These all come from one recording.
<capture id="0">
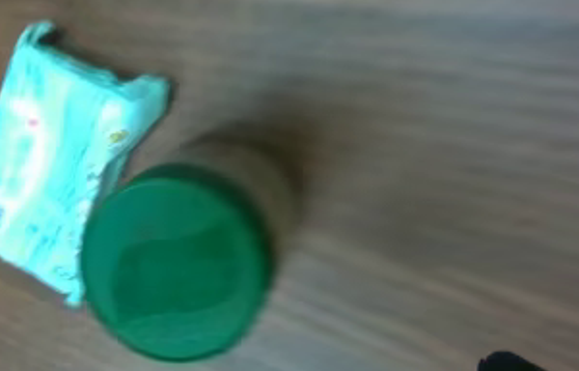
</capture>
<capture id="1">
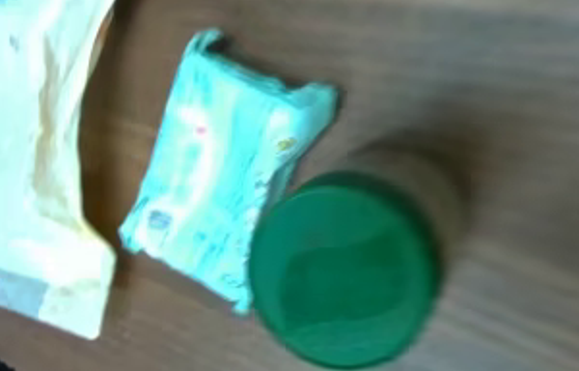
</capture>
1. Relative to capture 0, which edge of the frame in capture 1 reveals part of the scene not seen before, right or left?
Left.
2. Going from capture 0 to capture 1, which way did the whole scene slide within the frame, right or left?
Right.
